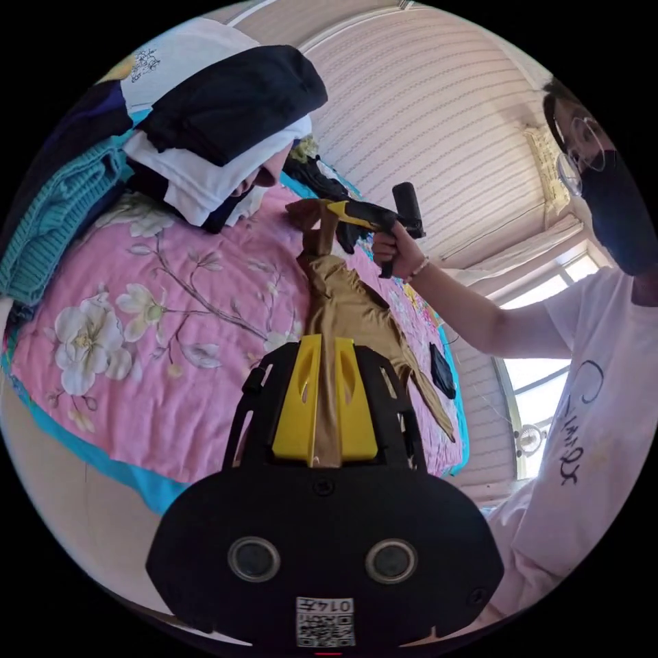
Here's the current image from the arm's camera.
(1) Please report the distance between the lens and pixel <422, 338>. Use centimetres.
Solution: Pixel <422, 338> sits about 90.7 centimetres away.
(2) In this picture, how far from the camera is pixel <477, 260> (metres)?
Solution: The camera is 1.823 metres from pixel <477, 260>.
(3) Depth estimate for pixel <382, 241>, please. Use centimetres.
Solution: It's roughly 31.4 centimetres from the lens.
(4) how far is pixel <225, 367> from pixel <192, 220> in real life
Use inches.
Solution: My estimate is 8.6 inches.
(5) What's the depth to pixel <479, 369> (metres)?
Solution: It's roughly 1.554 metres from the lens.
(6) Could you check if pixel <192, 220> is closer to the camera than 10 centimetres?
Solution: No
